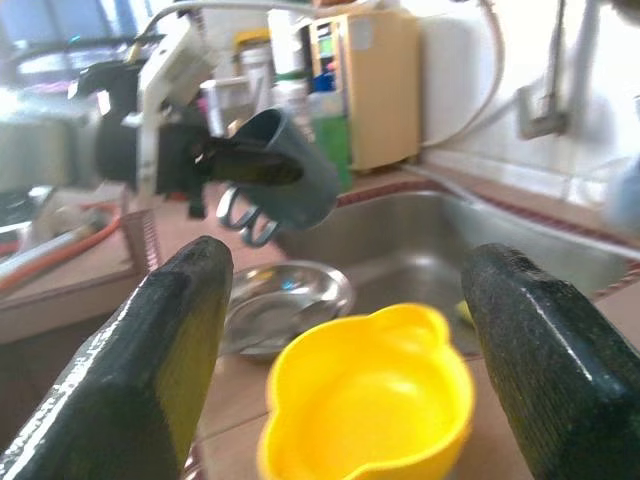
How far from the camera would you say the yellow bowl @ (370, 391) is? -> Roughly 26.1 centimetres from the viewpoint.
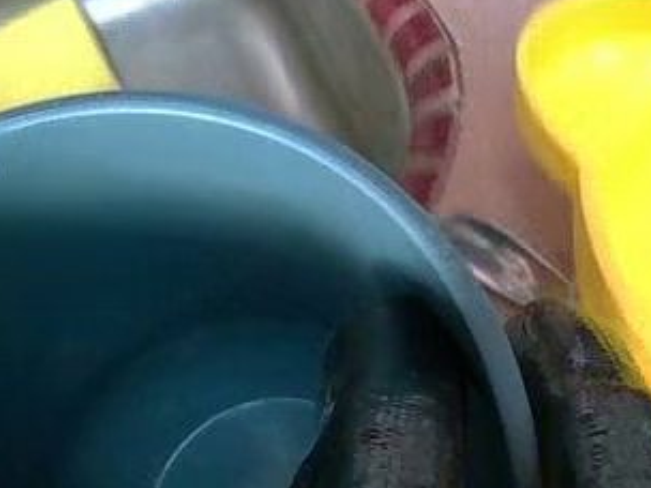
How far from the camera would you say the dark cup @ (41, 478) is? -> Roughly 11.2 centimetres from the viewpoint.
